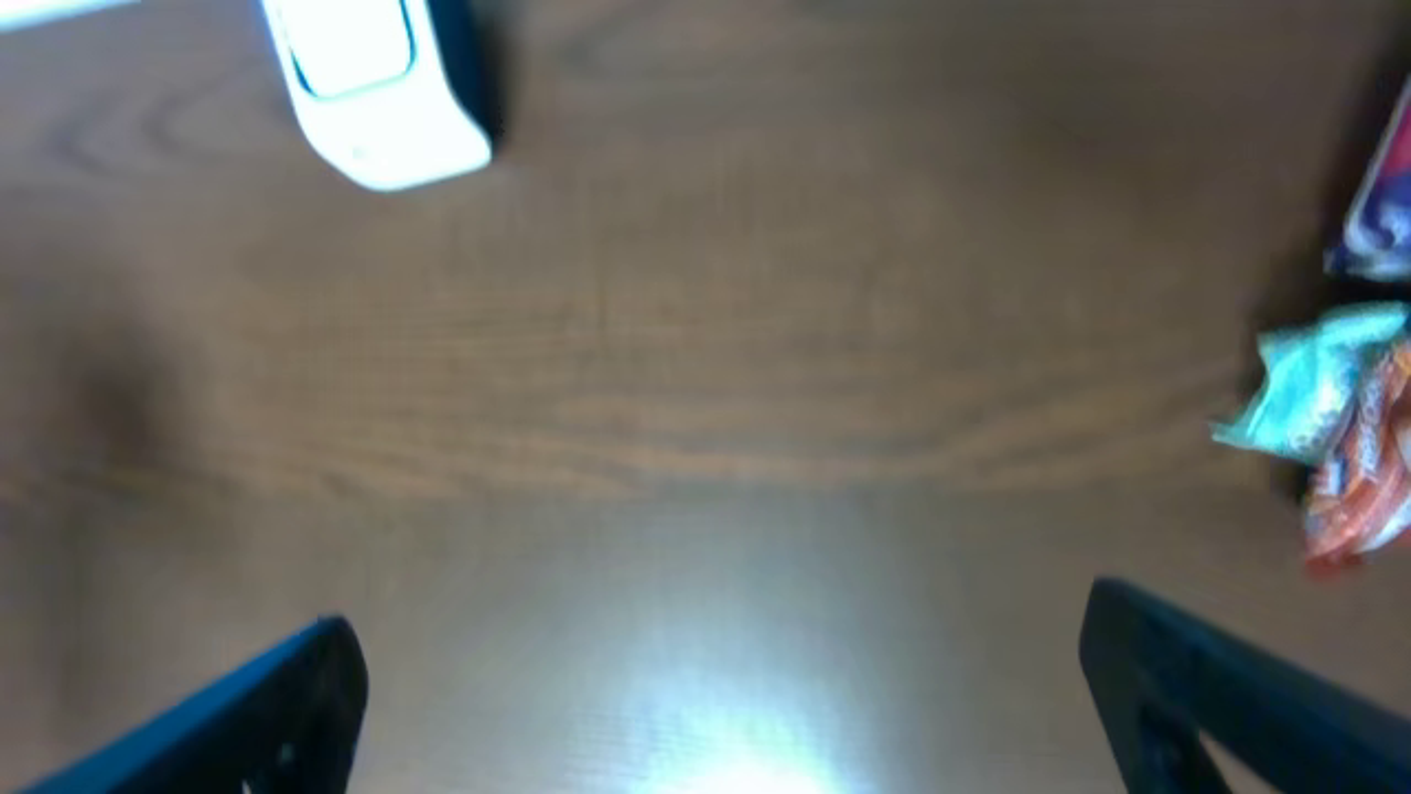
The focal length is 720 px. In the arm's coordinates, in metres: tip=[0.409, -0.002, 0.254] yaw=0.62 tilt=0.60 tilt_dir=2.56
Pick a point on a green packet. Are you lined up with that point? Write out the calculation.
Green packet: pixel (1319, 356)
Where the gripper would land if lowered vertically: (832, 533)
Error right in the image ≈ 0.187 m
Error up in the image ≈ 0.072 m
Image right, in the arm's axes = (cos(yaw), sin(yaw)) = (cos(0.62), sin(0.62)) = (0.814, 0.581)
Image up, in the arm's axes = (-sin(yaw), cos(yaw)) = (-0.581, 0.814)
Move = error right * image right + error up * image up = 0.187 * (0.814, 0.581) + 0.072 * (-0.581, 0.814) = (0.110, 0.167) m
Target = tip + move = (0.409, -0.002) + (0.110, 0.167) = (0.519, 0.165) m
Length of the move = sqrt(0.110^2 + 0.167^2) = 0.200 m
Lined up (within 0.02 m)? 0.200 >= 0.02, so no
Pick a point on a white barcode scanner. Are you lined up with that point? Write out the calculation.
White barcode scanner: pixel (380, 56)
Where the gripper would land if lowered vertically: (832, 533)
Error right in the image ≈ -0.210 m
Error up in the image ≈ 0.231 m
Image right, in the arm's axes = (cos(yaw), sin(yaw)) = (cos(0.62), sin(0.62)) = (0.814, 0.581)
Image up, in the arm's axes = (-sin(yaw), cos(yaw)) = (-0.581, 0.814)
Move = error right * image right + error up * image up = -0.210 * (0.814, 0.581) + 0.231 * (-0.581, 0.814) = (-0.305, 0.066) m
Target = tip + move = (0.409, -0.002) + (-0.305, 0.066) = (0.104, 0.064) m
Length of the move = sqrt((-0.305)^2 + 0.066^2) = 0.312 m
Lined up (within 0.02 m)? 0.312 >= 0.02, so no
